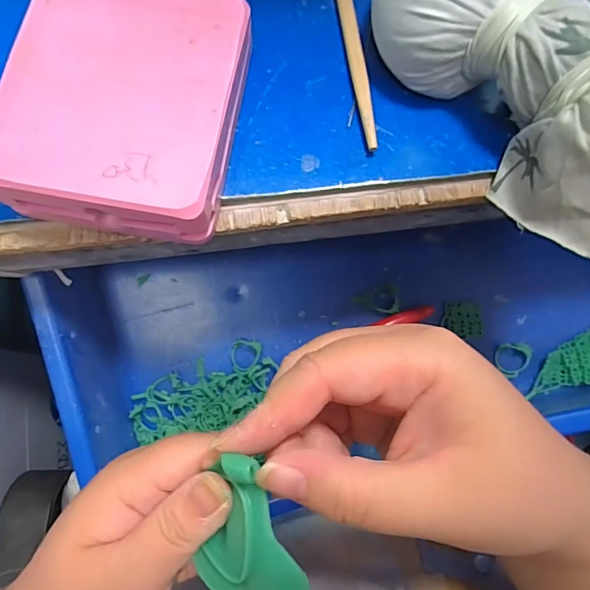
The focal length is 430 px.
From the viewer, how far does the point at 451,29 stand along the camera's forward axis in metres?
0.167

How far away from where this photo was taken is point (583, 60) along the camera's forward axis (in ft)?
0.508

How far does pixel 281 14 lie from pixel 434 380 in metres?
0.176

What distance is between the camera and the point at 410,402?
13.3 centimetres

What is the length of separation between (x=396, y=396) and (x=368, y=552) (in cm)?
15.6

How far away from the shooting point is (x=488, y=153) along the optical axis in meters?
0.195

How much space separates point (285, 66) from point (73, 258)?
13.5 cm

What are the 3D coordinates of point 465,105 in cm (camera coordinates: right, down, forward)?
(7.1, -7.9, 19.9)

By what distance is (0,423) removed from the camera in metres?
0.355

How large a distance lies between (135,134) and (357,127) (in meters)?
0.093

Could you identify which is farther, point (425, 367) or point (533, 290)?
point (533, 290)

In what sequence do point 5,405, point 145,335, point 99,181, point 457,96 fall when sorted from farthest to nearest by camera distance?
point 5,405
point 145,335
point 457,96
point 99,181

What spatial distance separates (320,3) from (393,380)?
17.5 cm

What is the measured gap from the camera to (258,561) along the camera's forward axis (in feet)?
0.418

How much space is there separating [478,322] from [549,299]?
2.19 inches

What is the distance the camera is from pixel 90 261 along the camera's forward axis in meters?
0.214

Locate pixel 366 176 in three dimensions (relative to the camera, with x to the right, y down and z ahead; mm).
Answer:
(29, -49, 190)

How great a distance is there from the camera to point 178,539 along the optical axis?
0.134m

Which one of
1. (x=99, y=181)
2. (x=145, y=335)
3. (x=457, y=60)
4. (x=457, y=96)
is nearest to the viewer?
(x=99, y=181)

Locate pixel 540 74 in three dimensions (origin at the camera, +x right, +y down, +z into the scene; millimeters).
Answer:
(82, -74, 162)

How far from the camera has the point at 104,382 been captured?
0.922 feet

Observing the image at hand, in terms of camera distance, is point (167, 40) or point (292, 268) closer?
point (167, 40)

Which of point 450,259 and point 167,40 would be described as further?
point 450,259
